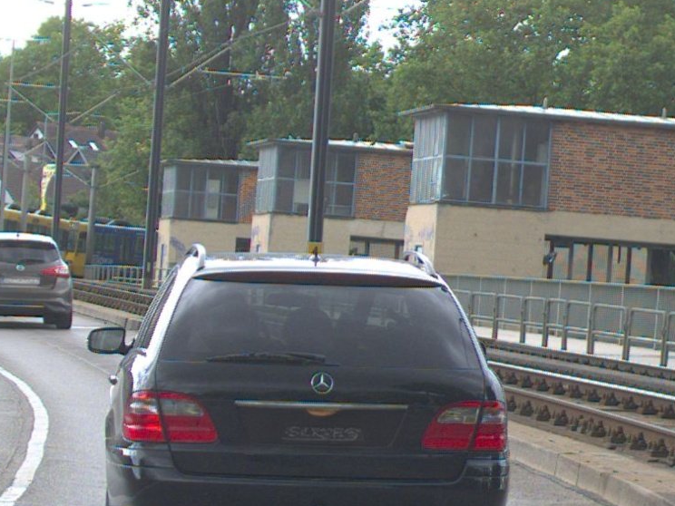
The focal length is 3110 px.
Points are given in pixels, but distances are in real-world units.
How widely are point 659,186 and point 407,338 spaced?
67111mm

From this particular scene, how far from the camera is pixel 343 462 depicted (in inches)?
494

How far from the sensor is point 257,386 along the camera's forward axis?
12.5 meters

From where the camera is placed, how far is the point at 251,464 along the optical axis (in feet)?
41.1

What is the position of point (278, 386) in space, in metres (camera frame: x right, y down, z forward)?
(-0.23, 0.53, 12.45)

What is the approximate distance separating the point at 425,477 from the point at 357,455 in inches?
11.2

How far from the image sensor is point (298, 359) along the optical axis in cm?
1257

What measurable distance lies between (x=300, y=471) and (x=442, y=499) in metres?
0.58

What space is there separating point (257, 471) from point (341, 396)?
0.45 metres

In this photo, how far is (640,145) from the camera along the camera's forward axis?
79.4 metres

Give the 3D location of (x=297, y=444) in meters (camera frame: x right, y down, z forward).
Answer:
(-0.16, 0.77, 12.58)

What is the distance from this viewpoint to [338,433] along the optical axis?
41.0 ft

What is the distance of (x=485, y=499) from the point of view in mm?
12544

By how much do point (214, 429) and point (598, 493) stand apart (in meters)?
6.39

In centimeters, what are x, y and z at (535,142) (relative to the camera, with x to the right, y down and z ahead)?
(504, -280, 7910)

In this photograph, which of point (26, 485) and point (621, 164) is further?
point (621, 164)

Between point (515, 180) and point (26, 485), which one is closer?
point (26, 485)

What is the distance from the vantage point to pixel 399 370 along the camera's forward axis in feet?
40.9

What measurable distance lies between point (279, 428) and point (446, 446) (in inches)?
30.2

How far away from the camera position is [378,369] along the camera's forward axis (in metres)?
12.5
